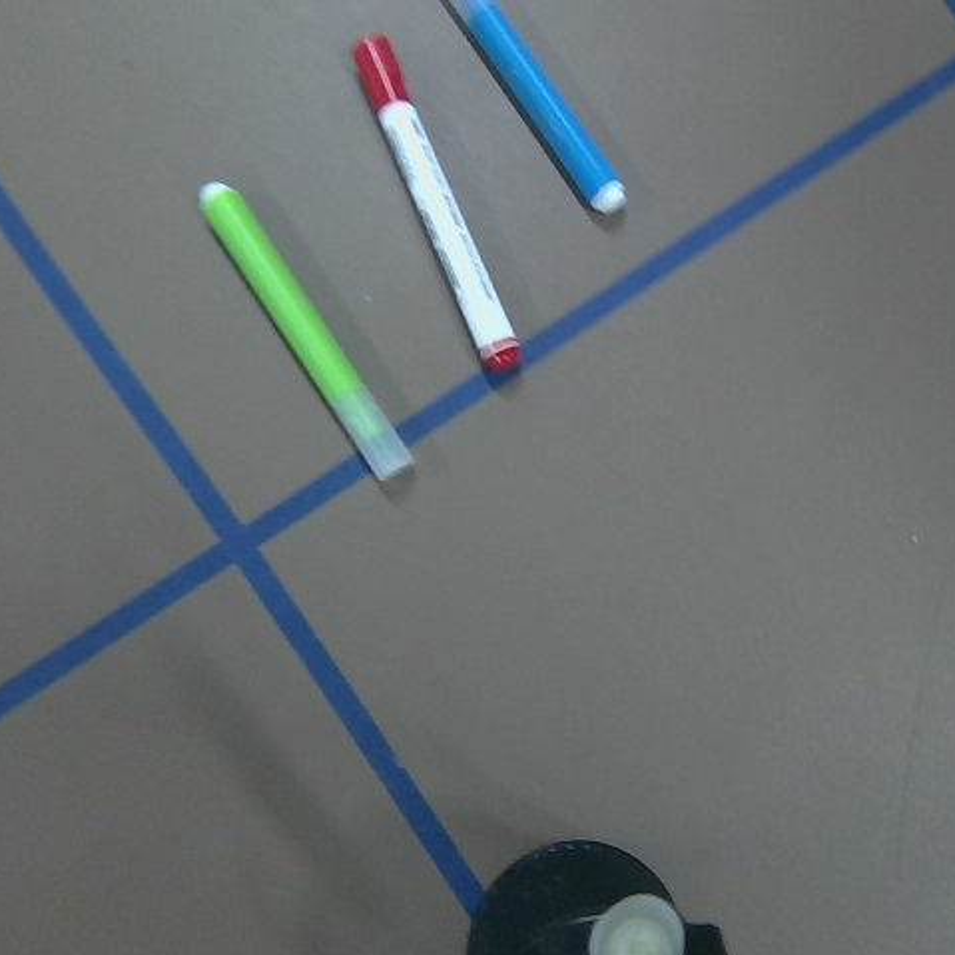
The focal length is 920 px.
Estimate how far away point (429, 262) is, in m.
0.380
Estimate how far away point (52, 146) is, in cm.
37.0
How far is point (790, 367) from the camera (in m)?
0.389
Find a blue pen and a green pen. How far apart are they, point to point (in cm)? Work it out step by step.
Blue pen: pixel (593, 174), depth: about 37.9 cm
Green pen: pixel (226, 208), depth: about 36.2 cm
Difference in the image plane: about 14.5 cm
Depth difference = 37.9 - 36.2 = 1.7 cm
Total distance = sqrt(difference in the image plane^2 + depth difference^2) = sqrt(14.5^2 + 1.7^2) = 14.6 cm
